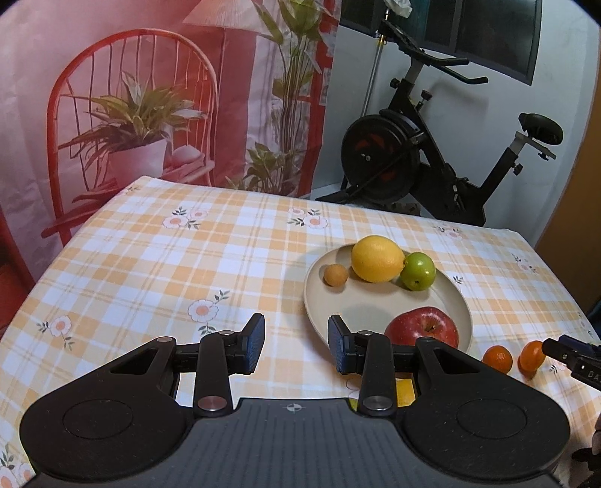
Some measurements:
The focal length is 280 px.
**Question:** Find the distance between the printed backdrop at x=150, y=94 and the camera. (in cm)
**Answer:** 44.8 cm

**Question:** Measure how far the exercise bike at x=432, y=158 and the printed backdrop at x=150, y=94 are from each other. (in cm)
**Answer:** 115.5 cm

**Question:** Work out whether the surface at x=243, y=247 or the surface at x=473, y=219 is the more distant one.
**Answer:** The surface at x=473, y=219

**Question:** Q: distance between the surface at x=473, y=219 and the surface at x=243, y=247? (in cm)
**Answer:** 113.8 cm

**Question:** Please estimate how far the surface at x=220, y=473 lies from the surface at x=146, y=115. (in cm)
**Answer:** 61.0 cm

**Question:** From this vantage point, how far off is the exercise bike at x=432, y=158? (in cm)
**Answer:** 112.7 cm

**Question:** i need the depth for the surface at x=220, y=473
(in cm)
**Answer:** 3.8 cm

